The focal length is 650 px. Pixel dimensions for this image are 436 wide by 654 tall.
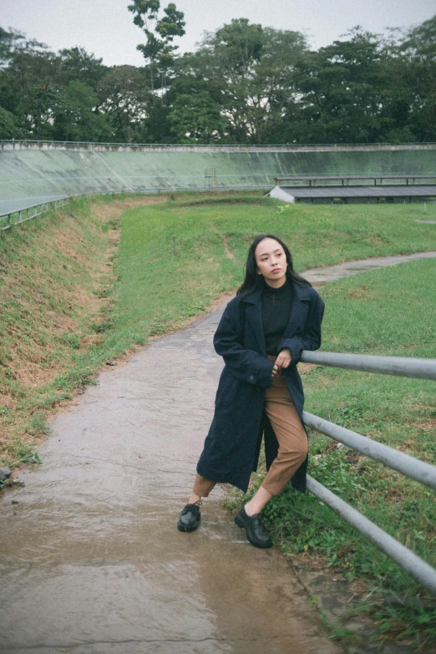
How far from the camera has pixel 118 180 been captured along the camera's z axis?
4569 cm

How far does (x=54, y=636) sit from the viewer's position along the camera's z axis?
2621mm

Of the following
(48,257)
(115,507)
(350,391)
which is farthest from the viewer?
(48,257)

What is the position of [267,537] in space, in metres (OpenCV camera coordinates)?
(0.26, 1.10, 3.41)

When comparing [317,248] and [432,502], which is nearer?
[432,502]

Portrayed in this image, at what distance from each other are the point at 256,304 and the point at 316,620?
5.10 feet

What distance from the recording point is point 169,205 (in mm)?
38438

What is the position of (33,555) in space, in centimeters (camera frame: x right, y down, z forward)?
(-96, 119, 339)

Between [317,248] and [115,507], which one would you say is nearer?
[115,507]

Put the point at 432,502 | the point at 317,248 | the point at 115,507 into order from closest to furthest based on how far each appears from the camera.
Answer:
1. the point at 432,502
2. the point at 115,507
3. the point at 317,248

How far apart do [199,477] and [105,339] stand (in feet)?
23.8

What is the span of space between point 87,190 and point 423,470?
41.0 m

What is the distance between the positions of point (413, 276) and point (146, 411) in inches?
372

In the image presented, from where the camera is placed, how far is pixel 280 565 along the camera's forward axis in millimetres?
3221

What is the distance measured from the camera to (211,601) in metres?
2.89

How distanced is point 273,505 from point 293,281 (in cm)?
127

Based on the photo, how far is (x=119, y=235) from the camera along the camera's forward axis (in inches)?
1071

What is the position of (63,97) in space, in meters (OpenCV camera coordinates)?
(-11.99, -17.86, 50.59)

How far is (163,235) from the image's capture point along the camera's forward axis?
74.0 feet

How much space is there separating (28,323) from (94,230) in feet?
53.0

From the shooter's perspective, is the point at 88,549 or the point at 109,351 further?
the point at 109,351

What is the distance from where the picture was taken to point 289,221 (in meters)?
25.6

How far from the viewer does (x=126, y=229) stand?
27.4 meters
